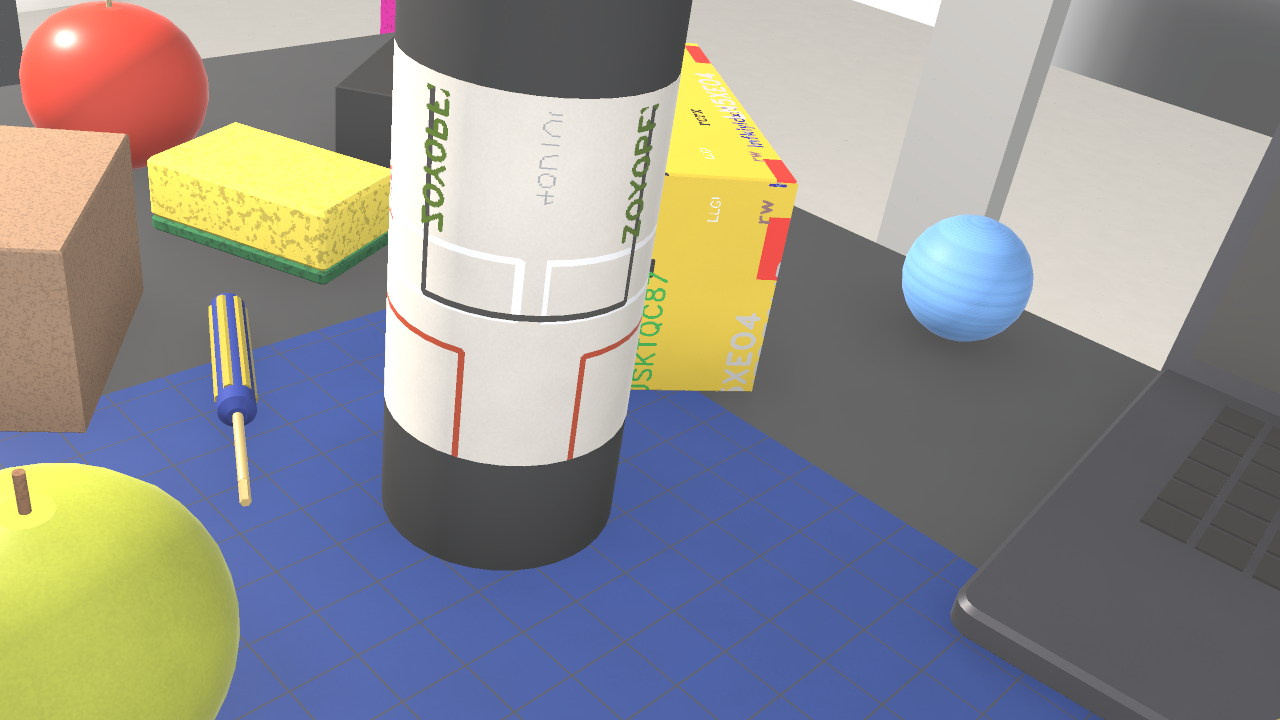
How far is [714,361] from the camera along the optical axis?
448 mm

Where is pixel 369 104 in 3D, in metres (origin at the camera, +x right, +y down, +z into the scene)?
(-0.134, -0.126, 0.569)

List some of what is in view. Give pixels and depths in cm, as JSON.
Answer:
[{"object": "sponge", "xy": [272, 201], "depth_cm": 47.8}, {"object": "screwdriver", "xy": [233, 376], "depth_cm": 39.7}]

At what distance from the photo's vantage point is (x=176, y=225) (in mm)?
504

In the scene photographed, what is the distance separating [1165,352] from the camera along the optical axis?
8.572ft

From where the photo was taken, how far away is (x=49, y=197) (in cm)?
37.4

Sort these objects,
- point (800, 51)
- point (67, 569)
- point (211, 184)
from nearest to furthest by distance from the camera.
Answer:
point (67, 569)
point (211, 184)
point (800, 51)

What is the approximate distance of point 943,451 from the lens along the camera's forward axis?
0.446m

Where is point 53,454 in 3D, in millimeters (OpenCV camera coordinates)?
(-188, 30, 369)

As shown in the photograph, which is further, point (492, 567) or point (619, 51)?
point (492, 567)

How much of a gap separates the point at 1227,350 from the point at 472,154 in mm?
356

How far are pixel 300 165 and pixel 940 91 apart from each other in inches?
57.39

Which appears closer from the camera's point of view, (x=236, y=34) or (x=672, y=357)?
(x=672, y=357)

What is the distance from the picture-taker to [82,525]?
23.9 cm

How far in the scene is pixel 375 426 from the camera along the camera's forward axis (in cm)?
40.6

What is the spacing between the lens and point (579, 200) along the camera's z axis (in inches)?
11.47

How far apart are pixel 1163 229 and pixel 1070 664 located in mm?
3277

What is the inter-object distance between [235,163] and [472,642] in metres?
0.273
